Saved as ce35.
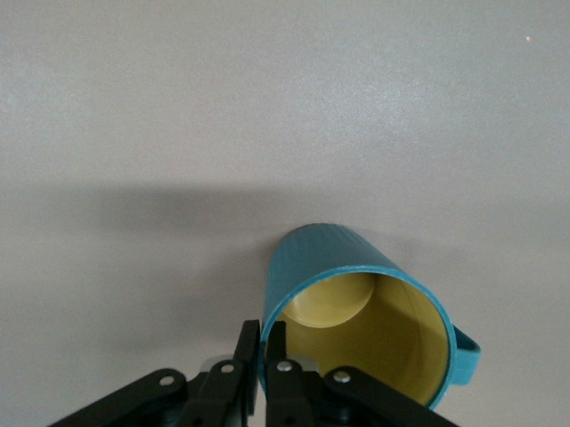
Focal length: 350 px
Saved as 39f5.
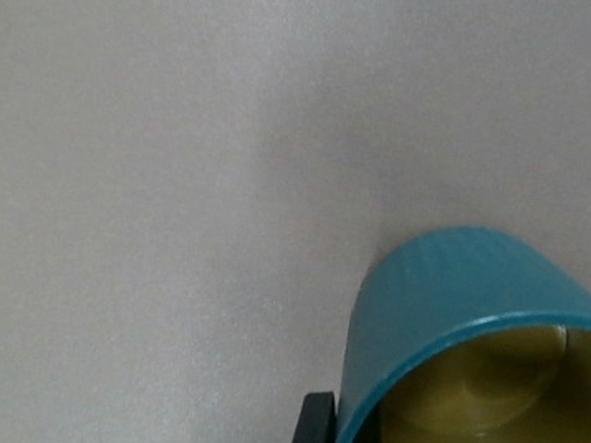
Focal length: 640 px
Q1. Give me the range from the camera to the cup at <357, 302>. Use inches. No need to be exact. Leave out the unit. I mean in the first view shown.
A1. 9

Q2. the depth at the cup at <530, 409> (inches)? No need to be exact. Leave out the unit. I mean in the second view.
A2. 8

